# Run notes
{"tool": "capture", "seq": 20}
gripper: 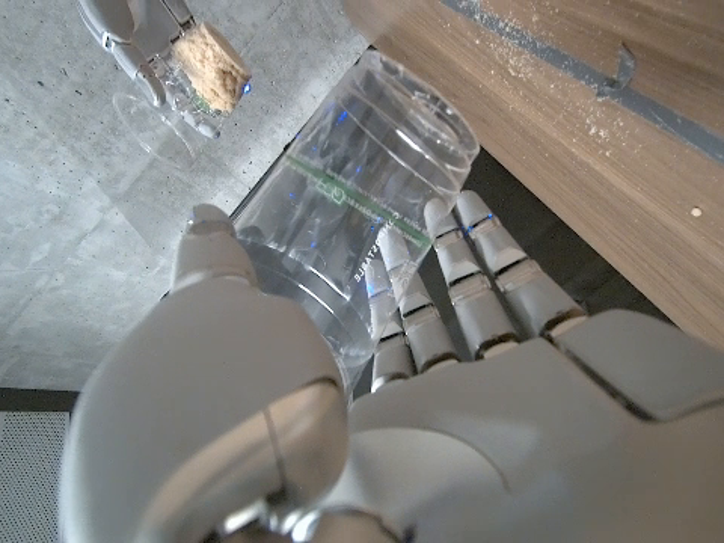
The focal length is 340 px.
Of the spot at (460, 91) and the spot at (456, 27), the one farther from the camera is the spot at (460, 91).
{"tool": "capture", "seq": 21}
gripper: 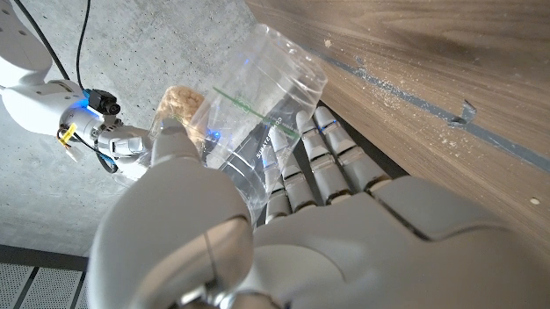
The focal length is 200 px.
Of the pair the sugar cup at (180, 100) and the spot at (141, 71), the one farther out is the spot at (141, 71).
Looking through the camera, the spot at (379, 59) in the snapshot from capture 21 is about 0.269 m away.
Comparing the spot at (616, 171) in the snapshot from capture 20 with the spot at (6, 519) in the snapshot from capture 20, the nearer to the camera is the spot at (616, 171) in the snapshot from capture 20.
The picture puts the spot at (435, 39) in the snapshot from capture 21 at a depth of 0.181 m.
